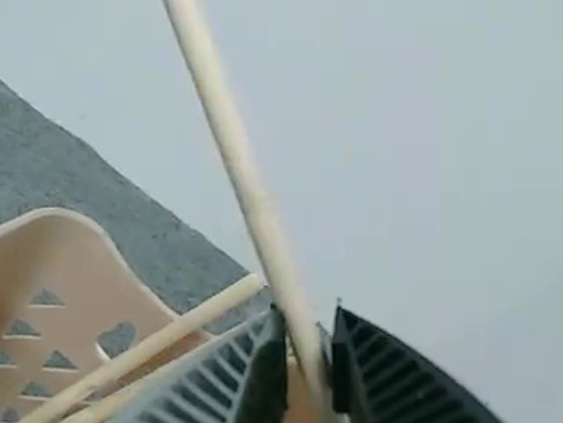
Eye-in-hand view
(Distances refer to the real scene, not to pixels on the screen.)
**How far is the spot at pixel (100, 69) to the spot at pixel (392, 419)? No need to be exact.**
Roughly 38 cm.

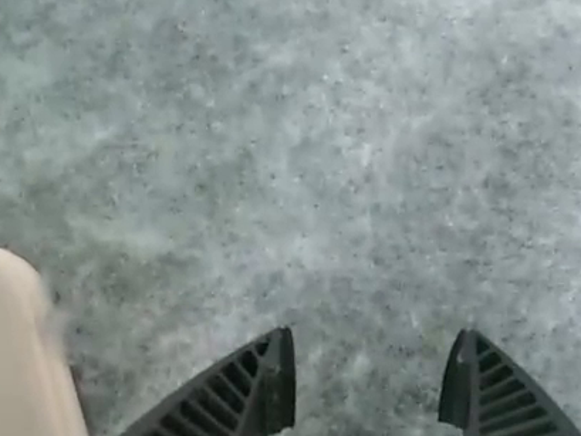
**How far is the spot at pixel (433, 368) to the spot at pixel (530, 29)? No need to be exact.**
Roughly 9 cm.

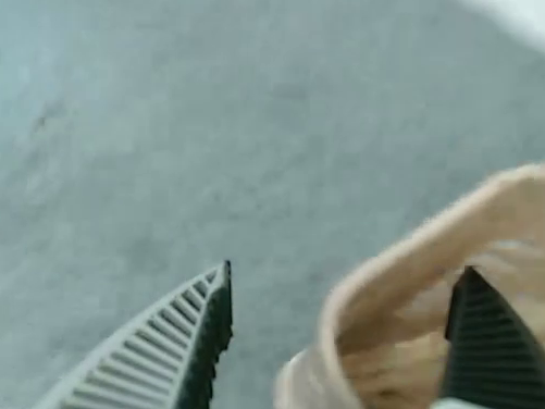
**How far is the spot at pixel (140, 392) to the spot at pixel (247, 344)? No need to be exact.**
Roughly 15 cm.

